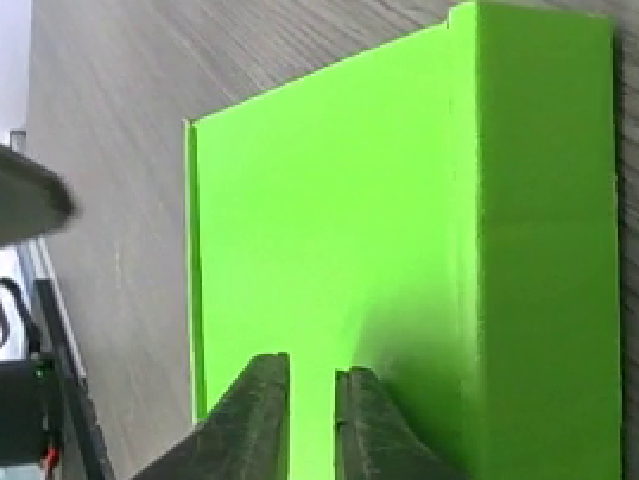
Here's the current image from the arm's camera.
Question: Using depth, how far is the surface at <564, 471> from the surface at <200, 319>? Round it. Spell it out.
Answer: twelve centimetres

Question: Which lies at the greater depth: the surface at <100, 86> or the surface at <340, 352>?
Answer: the surface at <100, 86>

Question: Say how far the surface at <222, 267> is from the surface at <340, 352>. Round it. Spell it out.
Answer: six centimetres

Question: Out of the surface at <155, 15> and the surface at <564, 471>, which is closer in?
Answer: the surface at <564, 471>

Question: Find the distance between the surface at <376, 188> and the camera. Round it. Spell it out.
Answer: fourteen centimetres

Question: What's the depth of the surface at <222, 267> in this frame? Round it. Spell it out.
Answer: twenty-one centimetres

